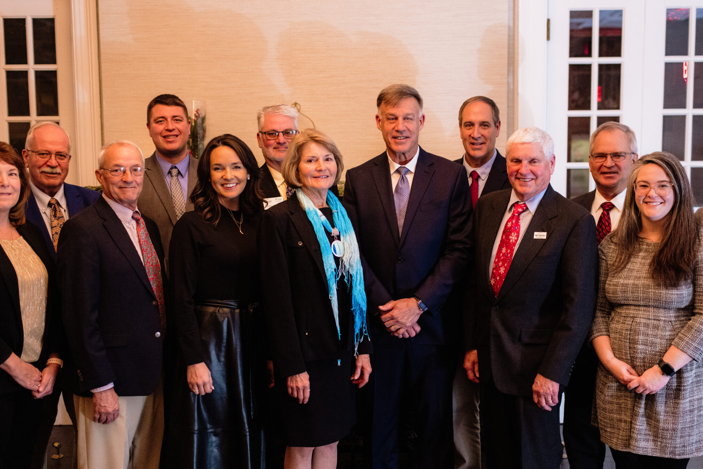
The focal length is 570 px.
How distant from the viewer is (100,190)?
336cm

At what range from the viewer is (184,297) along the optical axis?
7.61 ft

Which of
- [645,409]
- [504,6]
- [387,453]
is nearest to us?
[645,409]

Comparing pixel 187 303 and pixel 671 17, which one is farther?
pixel 671 17

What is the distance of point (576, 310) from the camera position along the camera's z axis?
224 cm

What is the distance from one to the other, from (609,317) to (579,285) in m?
0.24

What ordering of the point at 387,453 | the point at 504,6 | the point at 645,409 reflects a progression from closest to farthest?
the point at 645,409 < the point at 387,453 < the point at 504,6

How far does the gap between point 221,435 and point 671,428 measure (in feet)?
5.83

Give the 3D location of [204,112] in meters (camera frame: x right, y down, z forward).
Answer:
(-1.04, -0.86, 4.13)

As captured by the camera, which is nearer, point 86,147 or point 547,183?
point 547,183

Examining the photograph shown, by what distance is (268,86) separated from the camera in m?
4.14

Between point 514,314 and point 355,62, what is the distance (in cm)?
240

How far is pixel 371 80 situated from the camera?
410 centimetres

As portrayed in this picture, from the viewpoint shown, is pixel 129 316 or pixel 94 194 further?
pixel 94 194

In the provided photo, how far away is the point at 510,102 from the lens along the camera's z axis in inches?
159

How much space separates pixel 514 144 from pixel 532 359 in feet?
2.94

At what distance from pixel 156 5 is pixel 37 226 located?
2.15 meters

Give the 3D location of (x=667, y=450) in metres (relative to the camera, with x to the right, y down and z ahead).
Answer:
(1.20, 0.82, 2.10)

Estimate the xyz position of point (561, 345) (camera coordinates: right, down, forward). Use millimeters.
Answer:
(841, 443, 2255)

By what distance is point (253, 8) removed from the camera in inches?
161

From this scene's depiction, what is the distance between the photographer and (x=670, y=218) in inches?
87.0

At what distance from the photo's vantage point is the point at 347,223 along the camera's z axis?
2.46 metres

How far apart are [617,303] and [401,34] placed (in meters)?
2.55
